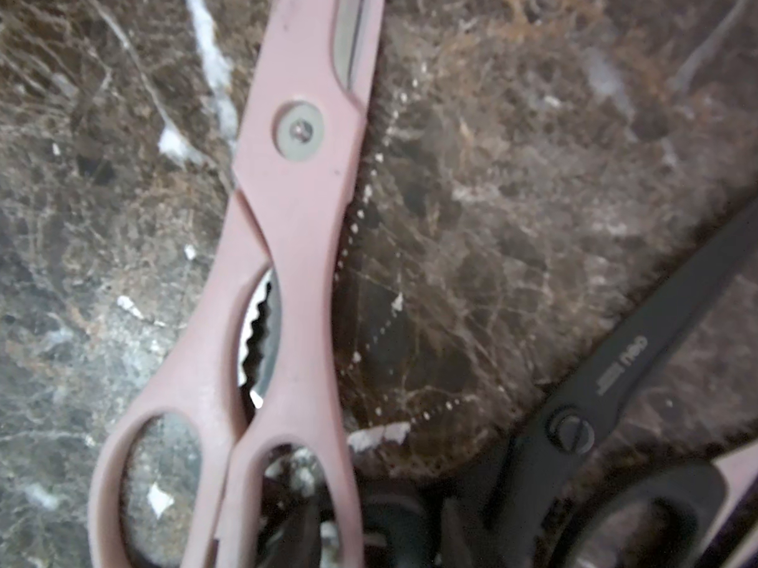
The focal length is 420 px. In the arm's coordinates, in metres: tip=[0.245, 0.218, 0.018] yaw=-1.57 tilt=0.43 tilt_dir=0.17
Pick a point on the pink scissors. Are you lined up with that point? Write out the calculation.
Pink scissors: at (313, 79)
Where the gripper would land: (376, 525)
Offset right in the picture ≈ -0.014 m
Offset up in the picture ≈ 0.092 m
Picture right, in the arm's axes = (cos(yaw), sin(yaw)) = (cos(-1.57), sin(-1.57)) = (0.001, -1.000)
Picture up, in the arm's axes = (-sin(yaw), cos(yaw)) = (1.000, 0.001)
Move = offset right × picture right + offset up × picture up = -0.014 × (0.001, -1.000) + 0.092 × (1.000, 0.001) = (0.092, 0.014) m
New position = tip + move = (0.245, 0.218) + (0.092, 0.014) = (0.337, 0.232) m
Length of the move = √(0.092² + 0.014²) = 0.093 m
Lined up (within 0.02 m)? 0.093 ≥ 0.02, so no
